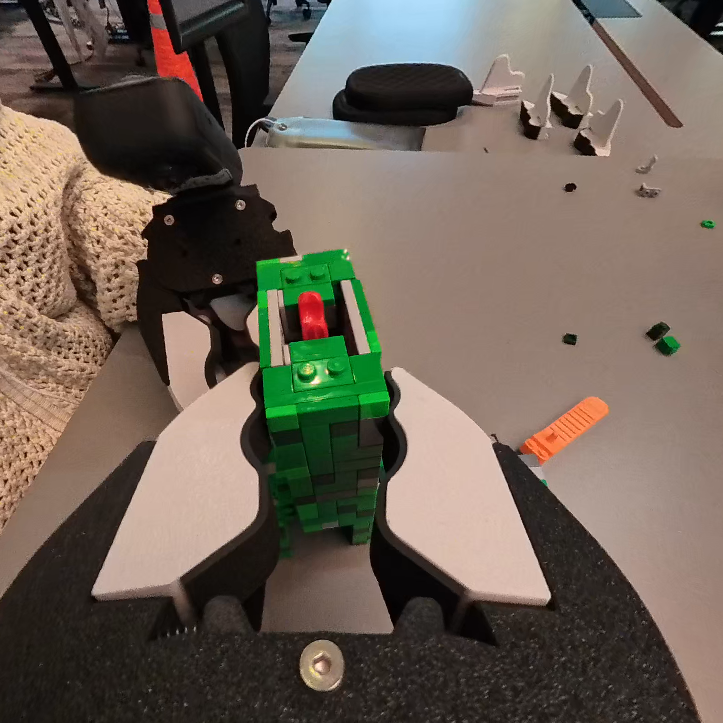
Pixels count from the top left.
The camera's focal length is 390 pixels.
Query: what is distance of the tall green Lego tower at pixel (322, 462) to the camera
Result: Approx. 0.120 m.
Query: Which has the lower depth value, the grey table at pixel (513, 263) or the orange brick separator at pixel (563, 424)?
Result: The orange brick separator.
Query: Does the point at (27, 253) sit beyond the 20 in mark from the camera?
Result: No.
